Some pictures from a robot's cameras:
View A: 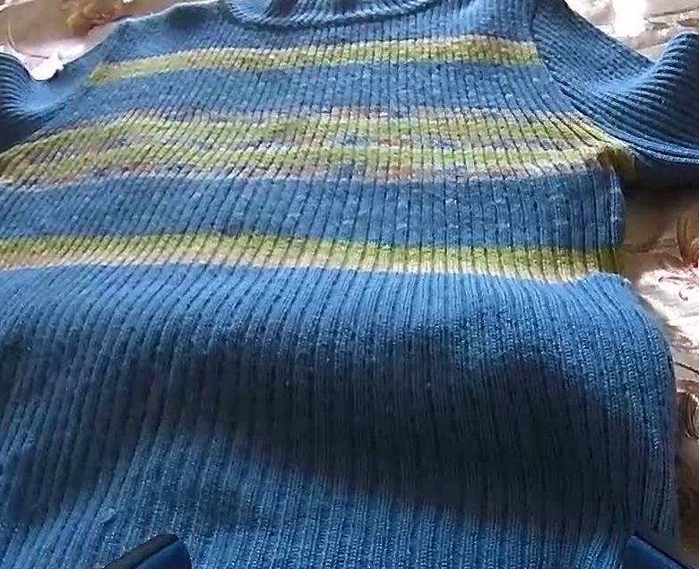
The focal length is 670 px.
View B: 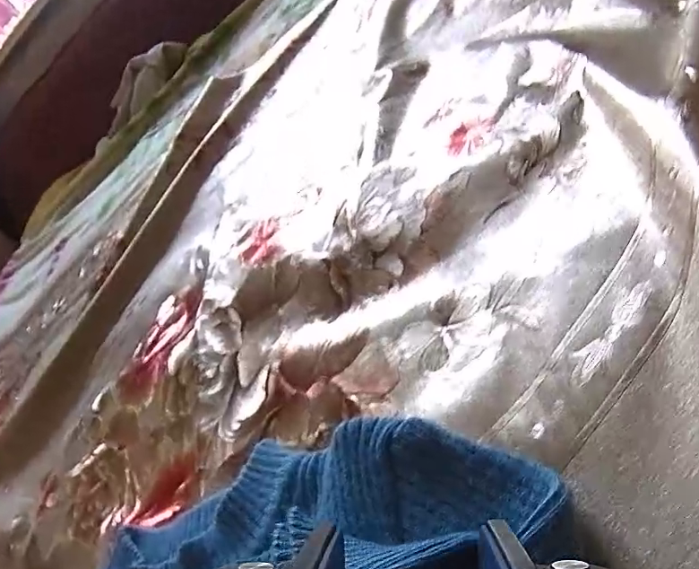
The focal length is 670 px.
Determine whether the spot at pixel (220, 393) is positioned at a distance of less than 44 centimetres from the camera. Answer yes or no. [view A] yes
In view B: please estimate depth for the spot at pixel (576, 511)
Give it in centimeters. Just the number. 18.2
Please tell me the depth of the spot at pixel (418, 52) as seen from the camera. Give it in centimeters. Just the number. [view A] 35.4
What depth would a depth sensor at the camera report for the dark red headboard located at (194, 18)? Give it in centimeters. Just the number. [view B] 182.9
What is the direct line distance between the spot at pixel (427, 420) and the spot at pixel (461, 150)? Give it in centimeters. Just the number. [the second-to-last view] 15.0
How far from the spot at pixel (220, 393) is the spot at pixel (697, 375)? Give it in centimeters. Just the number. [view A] 15.1
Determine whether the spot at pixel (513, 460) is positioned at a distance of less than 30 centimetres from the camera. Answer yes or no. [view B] yes
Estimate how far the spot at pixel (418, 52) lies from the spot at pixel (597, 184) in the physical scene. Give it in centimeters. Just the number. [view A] 14.6
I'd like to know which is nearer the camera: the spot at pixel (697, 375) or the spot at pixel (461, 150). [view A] spot at pixel (697, 375)
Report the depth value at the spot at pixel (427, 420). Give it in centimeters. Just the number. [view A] 18.6
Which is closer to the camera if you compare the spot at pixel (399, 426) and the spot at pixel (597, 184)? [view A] spot at pixel (399, 426)
